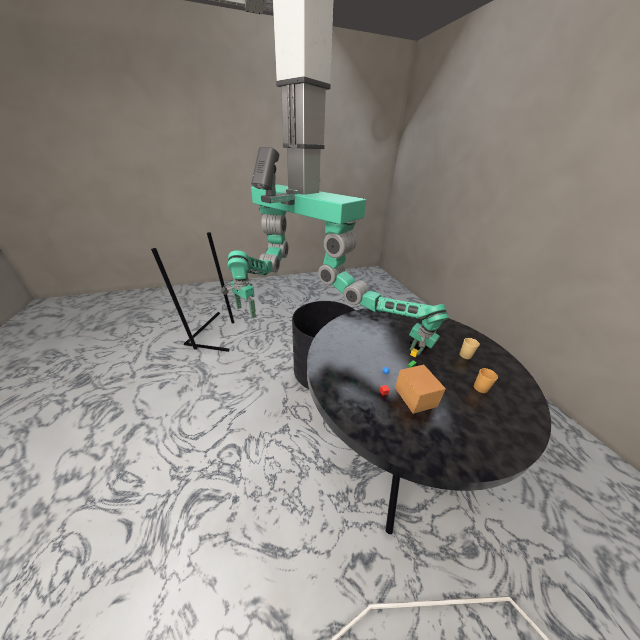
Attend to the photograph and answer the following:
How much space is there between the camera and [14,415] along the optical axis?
5.868 feet

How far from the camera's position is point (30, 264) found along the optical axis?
288.5 centimetres

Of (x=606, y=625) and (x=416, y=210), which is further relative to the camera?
(x=416, y=210)

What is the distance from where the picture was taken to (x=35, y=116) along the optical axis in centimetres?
230.5

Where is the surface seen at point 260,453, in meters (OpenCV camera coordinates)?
(-0.382, 0.856, 1.624)

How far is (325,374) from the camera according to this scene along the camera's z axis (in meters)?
1.195

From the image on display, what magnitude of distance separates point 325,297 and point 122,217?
2.533m

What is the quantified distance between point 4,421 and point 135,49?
320.7 cm

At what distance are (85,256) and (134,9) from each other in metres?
2.390

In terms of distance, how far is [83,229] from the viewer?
9.366 ft

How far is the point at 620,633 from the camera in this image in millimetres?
1056

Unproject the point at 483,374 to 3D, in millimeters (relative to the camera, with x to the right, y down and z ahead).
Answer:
(740, 247, 1146)

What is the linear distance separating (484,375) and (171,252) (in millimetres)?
3564

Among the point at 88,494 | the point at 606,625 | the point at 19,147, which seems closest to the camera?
the point at 606,625

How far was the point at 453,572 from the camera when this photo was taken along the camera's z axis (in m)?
1.193

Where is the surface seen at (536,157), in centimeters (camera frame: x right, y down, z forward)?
(162.1, -121.6, 189.6)

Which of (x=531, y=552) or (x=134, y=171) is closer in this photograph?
(x=531, y=552)

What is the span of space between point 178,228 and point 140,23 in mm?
1727

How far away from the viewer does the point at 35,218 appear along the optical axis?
2684 millimetres

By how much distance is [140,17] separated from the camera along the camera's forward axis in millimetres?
2179

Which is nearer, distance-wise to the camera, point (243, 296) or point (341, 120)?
point (243, 296)

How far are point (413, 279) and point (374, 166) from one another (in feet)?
5.288

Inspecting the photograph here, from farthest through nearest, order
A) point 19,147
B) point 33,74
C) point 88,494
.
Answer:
point 19,147, point 33,74, point 88,494
